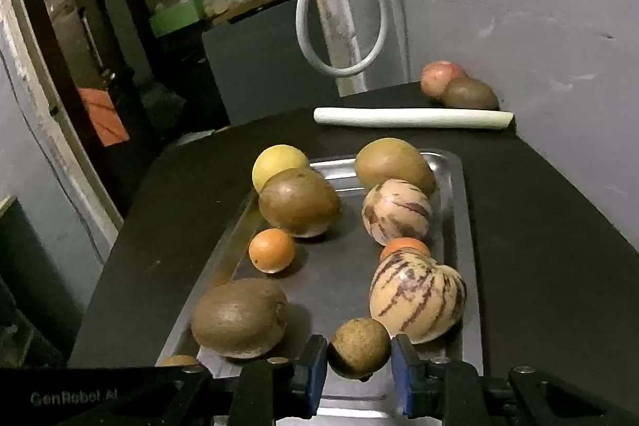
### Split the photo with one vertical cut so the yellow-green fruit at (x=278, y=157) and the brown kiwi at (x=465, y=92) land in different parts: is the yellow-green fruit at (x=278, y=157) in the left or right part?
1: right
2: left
2

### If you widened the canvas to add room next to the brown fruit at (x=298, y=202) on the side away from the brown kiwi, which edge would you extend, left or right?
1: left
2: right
1

